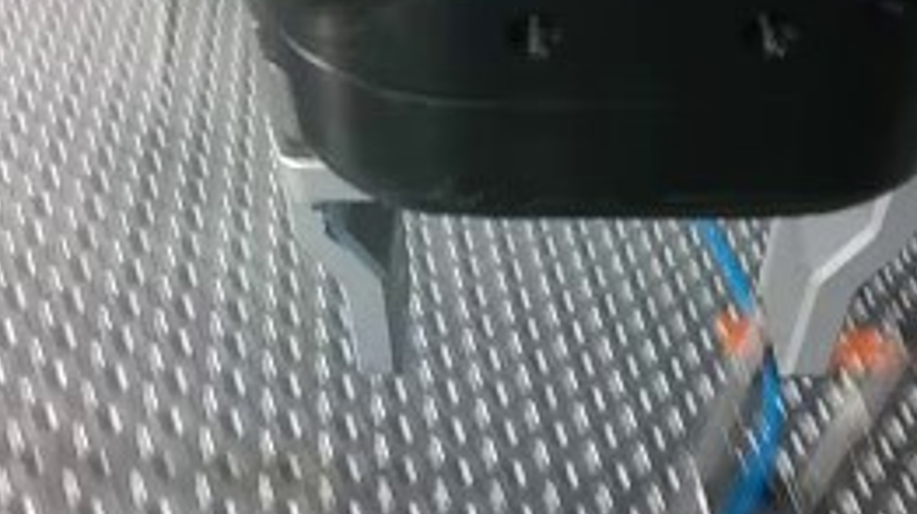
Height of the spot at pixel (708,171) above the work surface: 9.2 in.
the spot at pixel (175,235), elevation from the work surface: 0.0 in.
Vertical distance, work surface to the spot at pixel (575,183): 9.1 in.
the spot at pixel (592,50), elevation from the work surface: 9.7 in.
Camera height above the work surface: 11.1 in.
